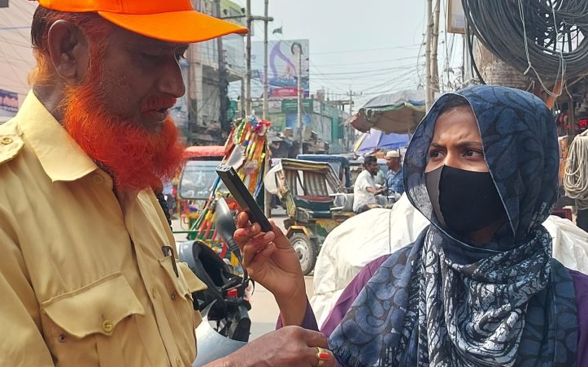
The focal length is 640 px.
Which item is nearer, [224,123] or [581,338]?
[581,338]

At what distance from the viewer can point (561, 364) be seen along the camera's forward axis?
4.88 ft

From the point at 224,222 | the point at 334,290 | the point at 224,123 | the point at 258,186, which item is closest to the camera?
the point at 224,222

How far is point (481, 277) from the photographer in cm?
157

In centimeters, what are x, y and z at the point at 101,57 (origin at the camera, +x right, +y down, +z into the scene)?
(-40, -26, 133)

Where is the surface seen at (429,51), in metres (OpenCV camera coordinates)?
(3.24, -3.17, 15.74)

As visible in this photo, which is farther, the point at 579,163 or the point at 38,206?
the point at 579,163

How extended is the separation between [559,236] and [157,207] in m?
2.15

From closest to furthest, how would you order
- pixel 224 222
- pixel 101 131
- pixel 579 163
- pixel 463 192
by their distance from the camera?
pixel 101 131 < pixel 463 192 < pixel 224 222 < pixel 579 163

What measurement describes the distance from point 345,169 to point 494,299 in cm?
2342

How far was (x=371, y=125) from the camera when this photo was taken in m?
15.0

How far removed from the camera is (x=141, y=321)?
1.27 m

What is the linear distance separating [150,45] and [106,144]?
0.23m

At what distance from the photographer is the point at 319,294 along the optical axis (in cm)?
359

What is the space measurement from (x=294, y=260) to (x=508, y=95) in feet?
2.31

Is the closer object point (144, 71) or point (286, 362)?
point (286, 362)

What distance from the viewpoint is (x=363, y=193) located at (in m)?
10.9

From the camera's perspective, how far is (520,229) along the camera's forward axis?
1644 mm

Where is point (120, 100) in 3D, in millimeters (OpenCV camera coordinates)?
(-367, -176, 1366)

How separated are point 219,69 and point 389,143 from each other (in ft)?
40.1

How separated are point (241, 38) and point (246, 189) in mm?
41783

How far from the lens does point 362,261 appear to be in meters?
3.31

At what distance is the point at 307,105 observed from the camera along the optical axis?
56.8 meters
